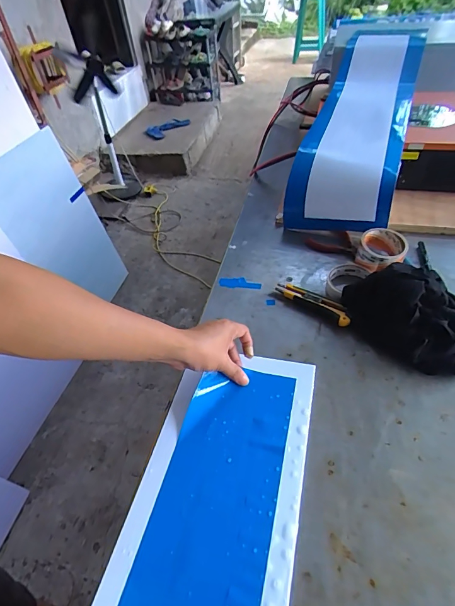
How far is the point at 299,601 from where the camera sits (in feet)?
1.282

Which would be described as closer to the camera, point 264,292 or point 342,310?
point 342,310

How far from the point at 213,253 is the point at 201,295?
28.9 centimetres

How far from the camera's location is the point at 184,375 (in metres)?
0.567

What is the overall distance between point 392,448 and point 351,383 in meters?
0.105

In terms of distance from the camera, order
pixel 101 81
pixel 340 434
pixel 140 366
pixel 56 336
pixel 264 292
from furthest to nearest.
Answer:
pixel 101 81 → pixel 140 366 → pixel 264 292 → pixel 340 434 → pixel 56 336

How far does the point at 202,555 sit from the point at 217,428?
0.151m

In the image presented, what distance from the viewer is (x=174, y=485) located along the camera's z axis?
0.476 meters

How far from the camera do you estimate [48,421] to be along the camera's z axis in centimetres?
141.1

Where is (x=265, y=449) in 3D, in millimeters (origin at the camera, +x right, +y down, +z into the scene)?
(51, 194, 500)

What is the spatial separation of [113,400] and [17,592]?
83.1 cm

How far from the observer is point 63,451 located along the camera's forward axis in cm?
132.0

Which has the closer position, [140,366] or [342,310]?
[342,310]

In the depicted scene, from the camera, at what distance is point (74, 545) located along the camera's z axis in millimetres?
1099

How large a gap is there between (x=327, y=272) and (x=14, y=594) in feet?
2.477

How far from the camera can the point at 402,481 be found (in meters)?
0.466

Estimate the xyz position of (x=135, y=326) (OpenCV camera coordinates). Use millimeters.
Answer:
(-110, 28, 452)

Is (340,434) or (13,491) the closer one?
(340,434)

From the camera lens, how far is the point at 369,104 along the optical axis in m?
0.976

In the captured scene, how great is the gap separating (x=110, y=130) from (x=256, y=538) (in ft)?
7.694

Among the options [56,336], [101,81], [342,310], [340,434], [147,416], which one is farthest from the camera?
[101,81]

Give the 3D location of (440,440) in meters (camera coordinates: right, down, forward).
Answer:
(0.281, 0.182, 0.497)

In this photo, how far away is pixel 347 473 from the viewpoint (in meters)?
0.478
